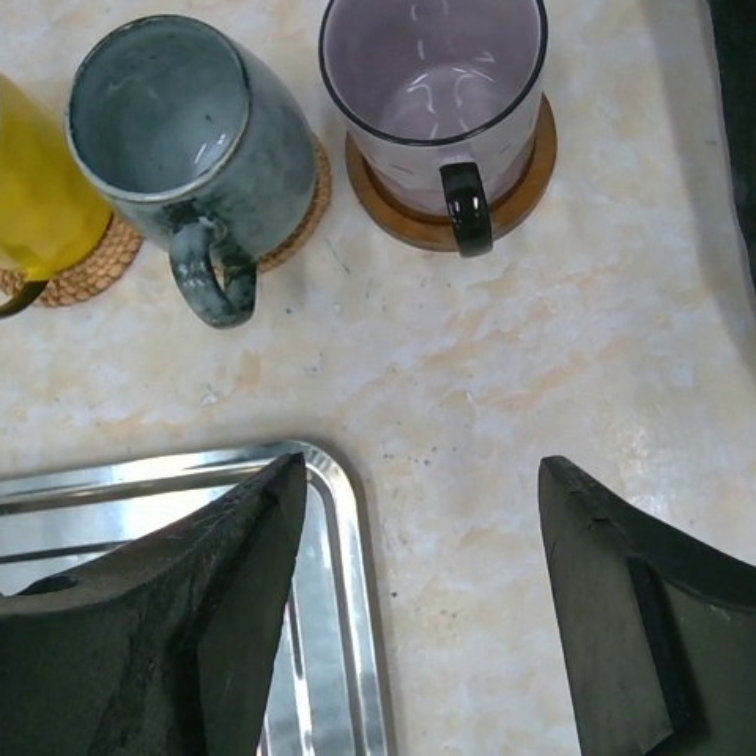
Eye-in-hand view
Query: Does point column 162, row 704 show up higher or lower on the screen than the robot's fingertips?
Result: Lower
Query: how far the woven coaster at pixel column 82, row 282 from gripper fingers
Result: 0.280 m
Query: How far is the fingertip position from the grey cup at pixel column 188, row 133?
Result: 0.255 m
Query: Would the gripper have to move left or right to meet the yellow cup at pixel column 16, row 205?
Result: Left
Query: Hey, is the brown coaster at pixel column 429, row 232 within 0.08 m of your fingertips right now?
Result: No
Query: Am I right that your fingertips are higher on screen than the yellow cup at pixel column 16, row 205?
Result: No
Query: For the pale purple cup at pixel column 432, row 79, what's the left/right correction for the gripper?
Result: Right: 0.002 m
